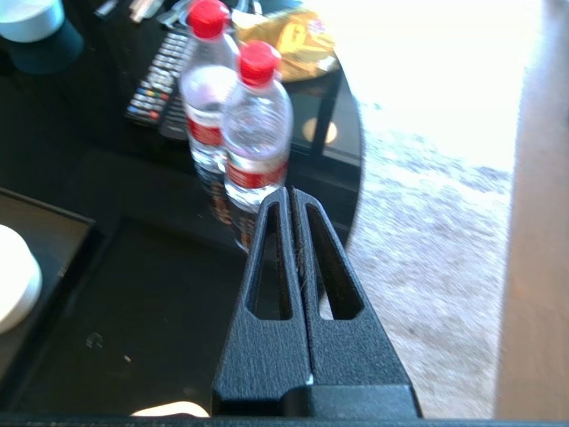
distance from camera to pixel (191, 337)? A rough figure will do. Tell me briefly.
I'd estimate 394 millimeters.

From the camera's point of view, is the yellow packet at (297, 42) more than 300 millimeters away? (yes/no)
Yes

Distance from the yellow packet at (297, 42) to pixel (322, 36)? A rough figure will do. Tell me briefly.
Looks like 34 millimeters.

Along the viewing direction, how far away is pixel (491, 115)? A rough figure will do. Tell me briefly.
The camera is 1163 millimeters from pixel (491, 115).

